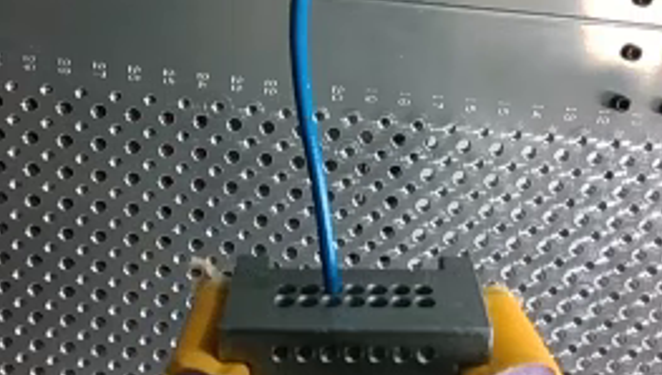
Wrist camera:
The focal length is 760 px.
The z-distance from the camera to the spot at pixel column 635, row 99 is 447 mm.
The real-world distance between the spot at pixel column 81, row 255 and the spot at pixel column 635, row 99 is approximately 352 mm.
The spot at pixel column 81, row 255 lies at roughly 482 mm from the camera.
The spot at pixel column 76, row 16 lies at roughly 437 mm from the camera.
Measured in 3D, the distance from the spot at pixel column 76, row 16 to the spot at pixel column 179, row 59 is 62 mm.
